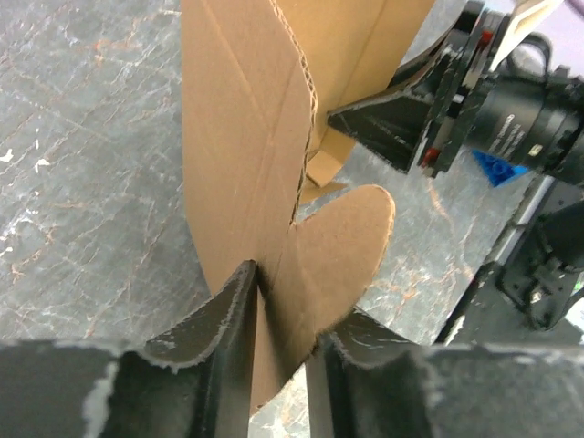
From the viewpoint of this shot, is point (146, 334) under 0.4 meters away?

yes

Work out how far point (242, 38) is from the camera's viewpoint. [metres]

0.129 meters

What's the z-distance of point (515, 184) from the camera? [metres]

0.454 meters

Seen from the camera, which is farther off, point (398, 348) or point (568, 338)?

point (568, 338)

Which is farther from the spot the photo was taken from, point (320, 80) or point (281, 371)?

point (320, 80)

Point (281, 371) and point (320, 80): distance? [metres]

0.227 meters

